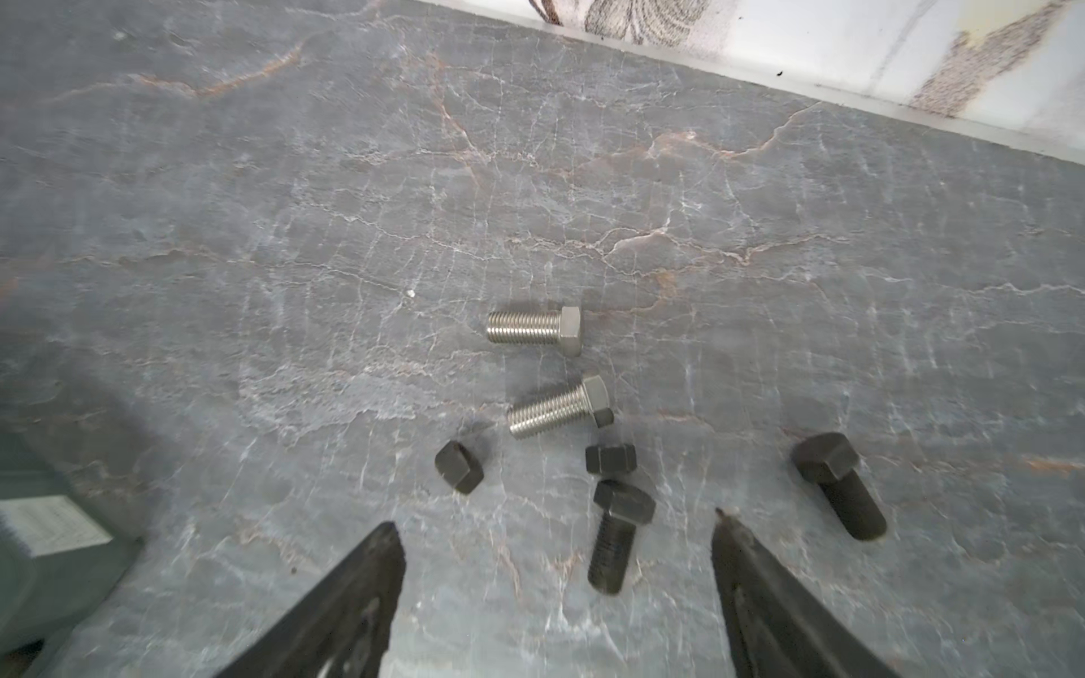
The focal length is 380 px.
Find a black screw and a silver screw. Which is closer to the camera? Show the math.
Black screw: pixel (627, 504), depth: about 16.1 cm
Silver screw: pixel (585, 401), depth: about 18.3 cm
Depths: 16.1 < 18.3
Answer: black screw
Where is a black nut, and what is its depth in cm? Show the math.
Location: (458, 464)
Edges: (441, 449), (477, 485)
Apparent span = sqrt((477 - 441)^2 + (485 - 449)^2) = 51 px
Physical span: about 2.2 cm
Depth = focal length * physical span / apparent span = 380 * 2.2 / 51 = 16.4 cm
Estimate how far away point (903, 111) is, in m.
0.253
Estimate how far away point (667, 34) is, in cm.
27.9
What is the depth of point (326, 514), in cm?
18.6
